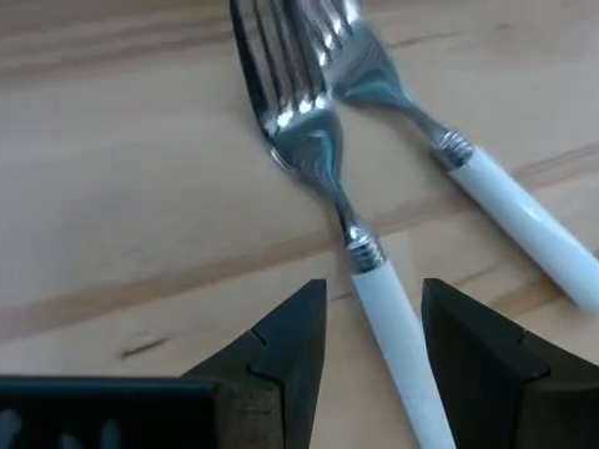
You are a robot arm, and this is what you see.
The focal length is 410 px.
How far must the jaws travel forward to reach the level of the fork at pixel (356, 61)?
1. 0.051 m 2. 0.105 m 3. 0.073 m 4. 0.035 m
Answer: 4. 0.035 m
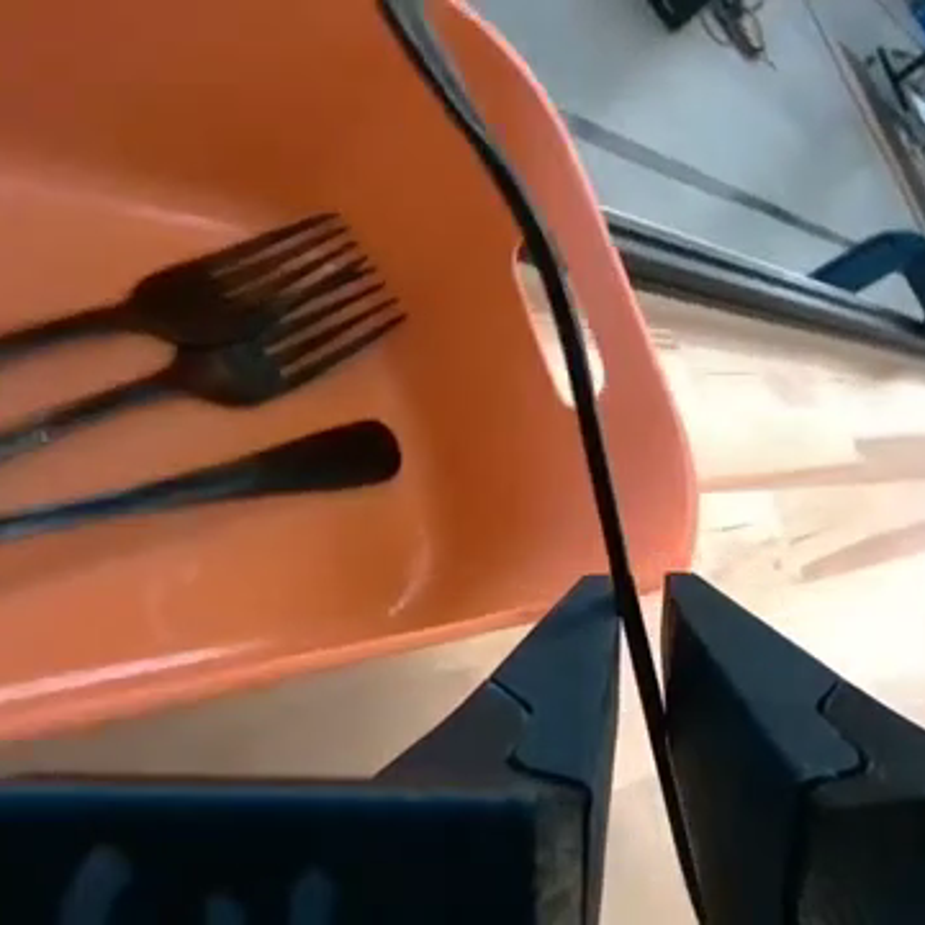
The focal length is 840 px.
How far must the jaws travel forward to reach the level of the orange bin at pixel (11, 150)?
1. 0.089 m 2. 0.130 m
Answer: 1. 0.089 m
